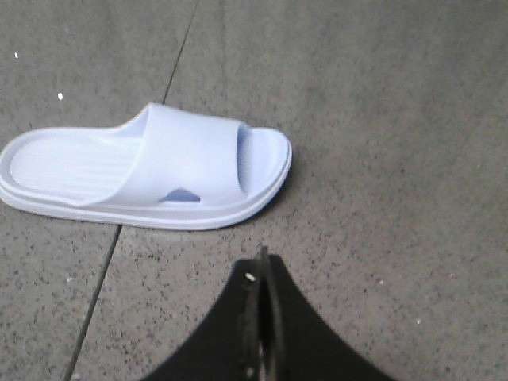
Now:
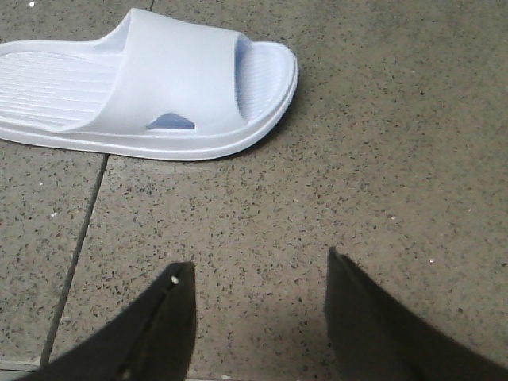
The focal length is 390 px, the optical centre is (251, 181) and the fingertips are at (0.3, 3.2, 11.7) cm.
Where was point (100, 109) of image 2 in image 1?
[119, 186]
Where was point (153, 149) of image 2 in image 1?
[162, 220]
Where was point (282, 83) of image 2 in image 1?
[278, 163]
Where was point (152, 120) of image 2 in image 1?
[164, 194]
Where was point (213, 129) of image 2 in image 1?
[216, 202]
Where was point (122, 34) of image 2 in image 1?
[141, 124]
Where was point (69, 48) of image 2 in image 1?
[93, 135]
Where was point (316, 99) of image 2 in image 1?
[308, 175]
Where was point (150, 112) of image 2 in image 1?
[163, 187]
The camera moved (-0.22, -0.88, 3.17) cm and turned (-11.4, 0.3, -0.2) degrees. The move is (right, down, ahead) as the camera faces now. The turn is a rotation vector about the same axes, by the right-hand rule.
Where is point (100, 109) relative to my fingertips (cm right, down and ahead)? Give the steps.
In image 1: (119, 186)
Lens distortion: small
With the camera's turn undone = (119, 186) rotated by (11.4, -0.3, 0.2) degrees = (114, 107)
Shift in x = 114 - 100 = 14 px
Pixels from centre = 114 - 251 = -137 px
Depth = (focal length * move right - pixels from centre * move ahead) / shift = (390 * (-0.22) - (-137) * 3.17) / 14 = (-85.8 - (-434.29)) / 14 = 348.49 / 14 = 24.9 cm
Right of the camera = (x - centre x) * depth / focal length = (100 - 251) * 24.9 / 390 = -9.6 cm
Down from the camera = (y - centre y) * depth / focal length = (109 - 181) * 24.9 / 390 = -4.6 cm
Offset = (right, down, depth) - fingertips = (-9.6, -4.6, 24.9) - (0.3, 3.2, 11.7) = (-9.9, -7.8, 13.2) cm
Between the fingers? no
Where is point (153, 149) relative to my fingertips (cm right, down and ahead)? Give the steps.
In image 1: (162, 220)
Lens distortion: small
With the camera's turn undone = (162, 220) rotated by (11.4, -0.3, 0.2) degrees = (160, 142)
Shift in x = 160 - 153 = 7 px, too small to triangulate
Estimated depth: about 26.9 cm
Right of the camera = (x - centre x) * depth / focal length = (153 - 251) * 26.9 / 390 = -6.8 cm
Down from the camera = (y - centre y) * depth / focal length = (149 - 181) * 26.9 / 390 = -2.2 cm
Offset = (right, down, depth) - fingertips = (-6.8, -2.2, 26.9) - (0.3, 3.2, 11.7) = (-7.1, -5.4, 15.2) cm
Between the fingers? no
